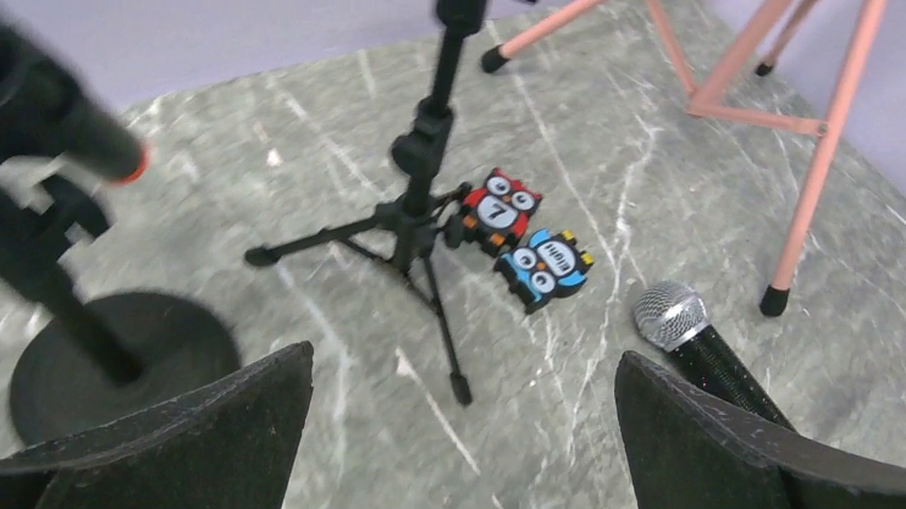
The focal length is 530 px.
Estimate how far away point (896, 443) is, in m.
0.43
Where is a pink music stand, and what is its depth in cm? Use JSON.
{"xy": [703, 94], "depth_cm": 49.3}
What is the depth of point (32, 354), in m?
0.29
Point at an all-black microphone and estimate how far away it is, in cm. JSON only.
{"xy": [34, 116], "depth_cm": 17.9}
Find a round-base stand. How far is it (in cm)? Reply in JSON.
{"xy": [66, 399], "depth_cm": 28.3}
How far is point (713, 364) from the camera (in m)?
0.38
